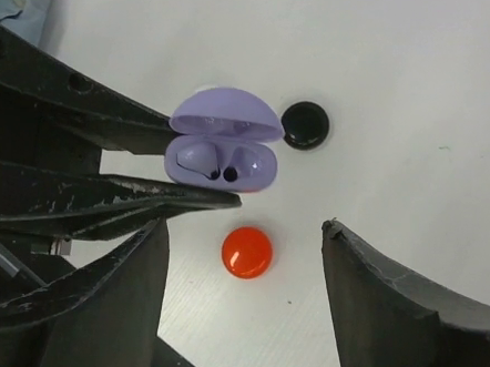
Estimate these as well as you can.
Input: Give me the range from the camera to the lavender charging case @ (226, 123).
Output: Roughly 17.3 cm.
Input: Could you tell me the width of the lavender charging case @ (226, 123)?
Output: Roughly 3.9 cm.
